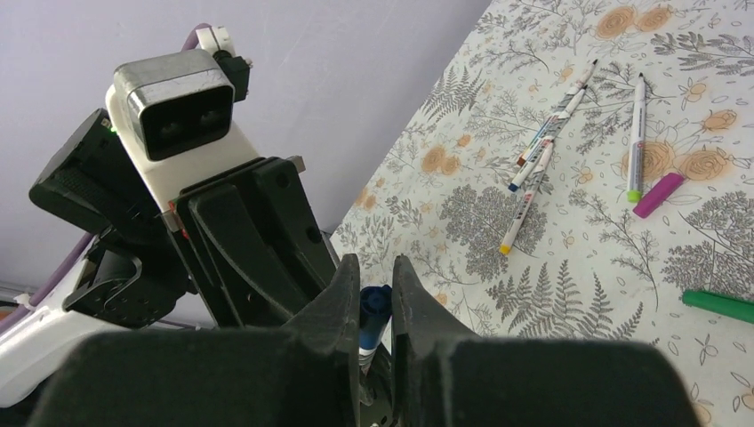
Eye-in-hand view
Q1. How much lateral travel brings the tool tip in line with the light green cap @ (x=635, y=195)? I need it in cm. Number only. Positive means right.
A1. +21.6

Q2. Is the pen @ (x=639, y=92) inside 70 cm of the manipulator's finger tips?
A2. Yes

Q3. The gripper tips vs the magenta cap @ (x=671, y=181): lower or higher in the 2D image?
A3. Lower

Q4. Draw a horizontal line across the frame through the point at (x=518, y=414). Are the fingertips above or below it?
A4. Above

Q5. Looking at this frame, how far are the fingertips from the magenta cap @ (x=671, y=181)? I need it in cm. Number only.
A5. 28.6

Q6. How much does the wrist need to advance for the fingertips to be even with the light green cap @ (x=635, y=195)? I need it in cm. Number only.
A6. 14.0

